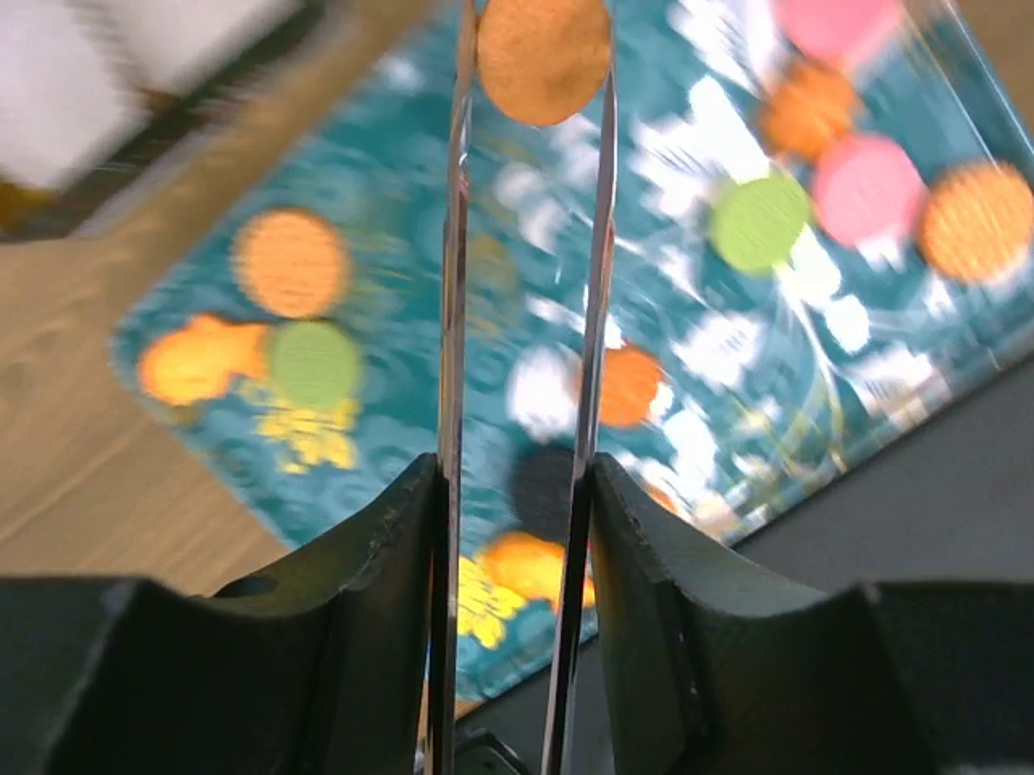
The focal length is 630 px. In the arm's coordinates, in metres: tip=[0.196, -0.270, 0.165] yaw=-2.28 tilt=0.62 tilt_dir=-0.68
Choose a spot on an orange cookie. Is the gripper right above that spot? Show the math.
Orange cookie: at (543, 57)
Spot straight below the gripper: (527, 345)
Gap right in the image ≈ 0.007 m
Gap up in the image ≈ 0.104 m
Image right, in the arm's axes = (cos(yaw), sin(yaw)) = (cos(-2.28), sin(-2.28)) = (-0.651, -0.759)
Image up, in the arm's axes = (-sin(yaw), cos(yaw)) = (0.759, -0.651)
Move = gap right × image right + gap up × image up = 0.007 × (-0.651, -0.759) + 0.104 × (0.759, -0.651) = (0.074, -0.073) m
Target = tip + move = (0.196, -0.270) + (0.074, -0.073) = (0.270, -0.343) m
Length of the move = √(0.074² + (-0.073)²) = 0.104 m
Lined up (within 0.02 m)? 0.104 ≥ 0.02, so no
